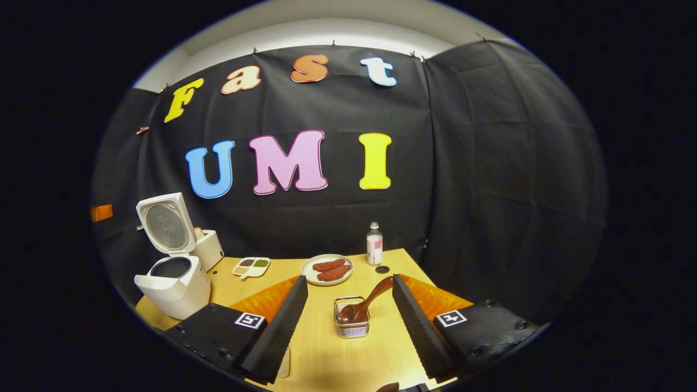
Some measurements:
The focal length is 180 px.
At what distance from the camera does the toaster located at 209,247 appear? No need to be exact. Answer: Around 57 cm.
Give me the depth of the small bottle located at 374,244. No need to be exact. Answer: Around 60 cm.
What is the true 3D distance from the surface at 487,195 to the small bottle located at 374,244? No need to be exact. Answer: Around 57 cm.
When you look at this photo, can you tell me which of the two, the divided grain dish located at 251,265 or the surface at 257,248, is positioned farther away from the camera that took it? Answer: The surface at 257,248.
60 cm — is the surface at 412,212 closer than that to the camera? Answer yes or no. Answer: No.
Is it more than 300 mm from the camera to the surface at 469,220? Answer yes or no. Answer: Yes.
